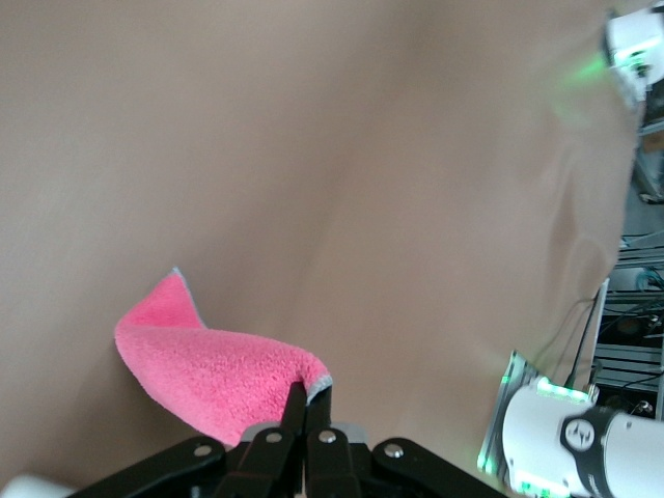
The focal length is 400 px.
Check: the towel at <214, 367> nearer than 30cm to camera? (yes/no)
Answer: Yes.
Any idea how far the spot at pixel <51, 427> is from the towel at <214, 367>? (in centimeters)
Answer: Best guess: 23.4cm.
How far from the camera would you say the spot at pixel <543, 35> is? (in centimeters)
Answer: Maybe 86.7cm.
